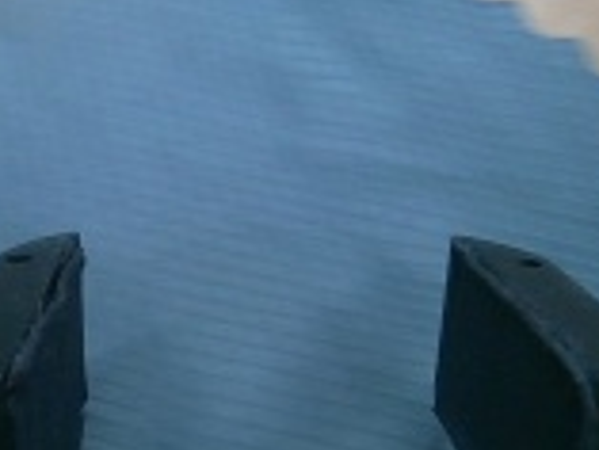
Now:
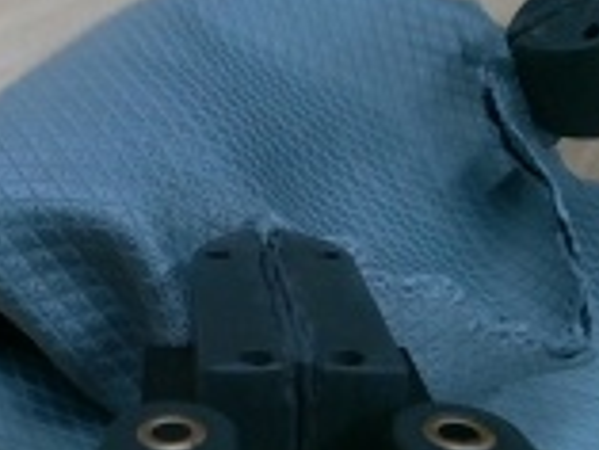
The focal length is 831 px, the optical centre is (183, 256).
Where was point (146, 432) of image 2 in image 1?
on the gripper
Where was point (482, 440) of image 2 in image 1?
on the gripper
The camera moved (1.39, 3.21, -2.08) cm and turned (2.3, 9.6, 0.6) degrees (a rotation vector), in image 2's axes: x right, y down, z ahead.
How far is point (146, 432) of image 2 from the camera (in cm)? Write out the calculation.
In image 1: it moves with the camera, so can't triangulate
Depth by eye: about 7.2 cm
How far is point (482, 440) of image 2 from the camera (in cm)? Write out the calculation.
In image 1: it moves with the camera, so can't triangulate
Depth by eye: about 7.0 cm
